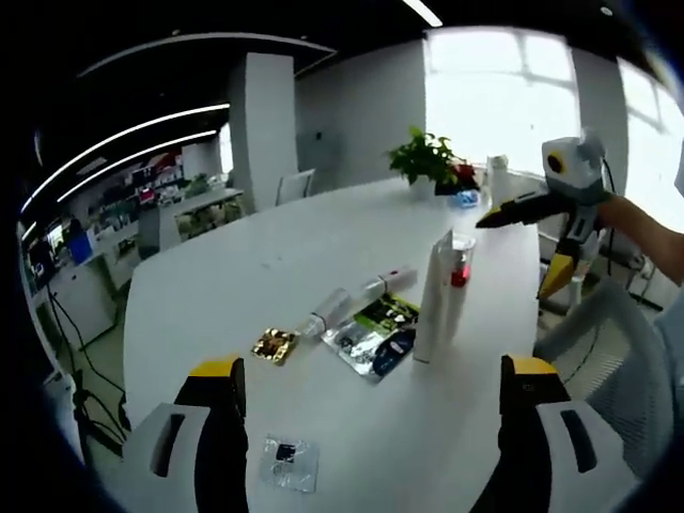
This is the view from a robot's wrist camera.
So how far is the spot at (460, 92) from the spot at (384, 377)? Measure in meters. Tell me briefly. Best guess: 2.584m.
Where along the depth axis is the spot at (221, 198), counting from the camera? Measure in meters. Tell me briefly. About 1.863m from the camera.
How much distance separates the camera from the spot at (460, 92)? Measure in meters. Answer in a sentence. The depth is 1.703m.
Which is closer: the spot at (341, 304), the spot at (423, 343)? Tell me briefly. the spot at (423, 343)
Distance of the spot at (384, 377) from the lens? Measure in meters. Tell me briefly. Around 0.264m.
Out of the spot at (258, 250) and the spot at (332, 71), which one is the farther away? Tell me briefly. The spot at (332, 71).
